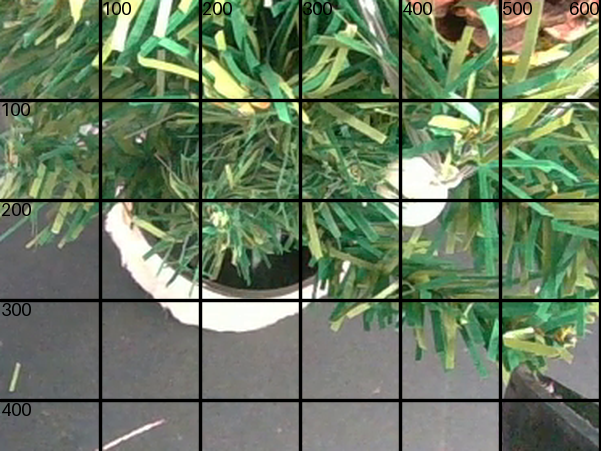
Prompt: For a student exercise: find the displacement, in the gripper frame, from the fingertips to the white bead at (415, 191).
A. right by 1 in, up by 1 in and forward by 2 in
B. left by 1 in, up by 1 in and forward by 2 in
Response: A

